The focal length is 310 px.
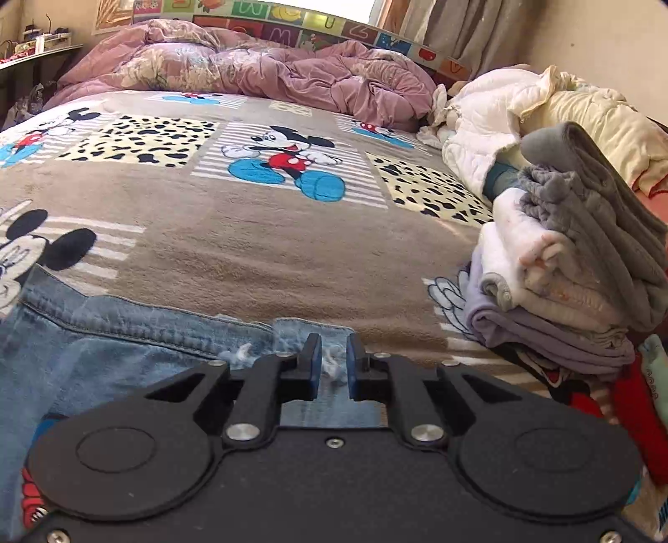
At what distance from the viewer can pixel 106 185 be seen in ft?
1.041

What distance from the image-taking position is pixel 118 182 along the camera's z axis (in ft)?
1.075

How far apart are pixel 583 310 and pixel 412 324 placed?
0.652ft

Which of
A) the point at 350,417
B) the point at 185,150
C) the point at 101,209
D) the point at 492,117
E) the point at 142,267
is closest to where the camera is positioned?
the point at 350,417

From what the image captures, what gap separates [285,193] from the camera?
0.409 meters

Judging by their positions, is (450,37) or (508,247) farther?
(450,37)

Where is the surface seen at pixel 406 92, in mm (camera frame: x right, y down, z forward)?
(262, -656, 1008)

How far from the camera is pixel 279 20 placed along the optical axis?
1036 millimetres

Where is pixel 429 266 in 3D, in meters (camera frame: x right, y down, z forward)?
(0.113, -0.003, 0.365)

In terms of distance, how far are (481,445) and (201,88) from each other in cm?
115.8

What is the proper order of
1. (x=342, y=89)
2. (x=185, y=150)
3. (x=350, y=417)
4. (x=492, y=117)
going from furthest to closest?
(x=342, y=89) → (x=492, y=117) → (x=185, y=150) → (x=350, y=417)

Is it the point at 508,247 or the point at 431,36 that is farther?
the point at 431,36

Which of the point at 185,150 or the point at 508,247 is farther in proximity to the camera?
the point at 185,150

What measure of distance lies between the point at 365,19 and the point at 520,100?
3.598ft

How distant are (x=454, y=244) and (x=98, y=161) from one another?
570 millimetres

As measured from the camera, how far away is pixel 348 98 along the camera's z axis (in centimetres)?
101.3

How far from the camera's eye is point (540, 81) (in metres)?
0.539

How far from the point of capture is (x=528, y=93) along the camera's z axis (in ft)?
1.758

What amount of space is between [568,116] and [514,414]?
678 mm

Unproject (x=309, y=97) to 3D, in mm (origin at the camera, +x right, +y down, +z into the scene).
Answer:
(-91, -607, 979)

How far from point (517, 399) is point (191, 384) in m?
0.089

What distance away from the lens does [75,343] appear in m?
0.155

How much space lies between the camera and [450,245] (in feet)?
1.396
